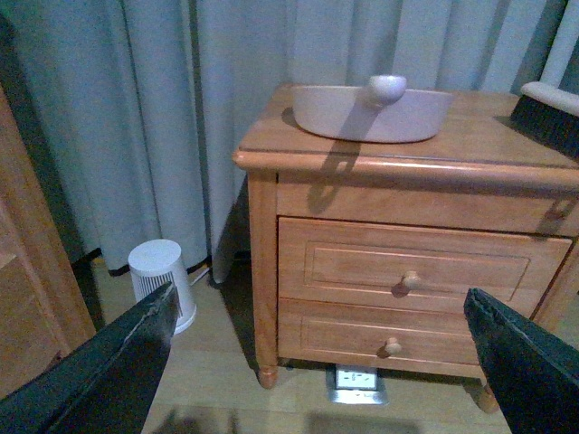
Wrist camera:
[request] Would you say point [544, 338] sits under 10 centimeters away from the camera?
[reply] Yep.
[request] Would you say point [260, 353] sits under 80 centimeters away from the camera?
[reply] Yep.
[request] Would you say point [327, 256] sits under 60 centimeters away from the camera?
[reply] Yep.
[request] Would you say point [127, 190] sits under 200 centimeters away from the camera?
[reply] Yep.
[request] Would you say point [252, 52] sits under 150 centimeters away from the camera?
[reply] Yep.
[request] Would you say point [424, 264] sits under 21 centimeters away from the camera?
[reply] Nope.
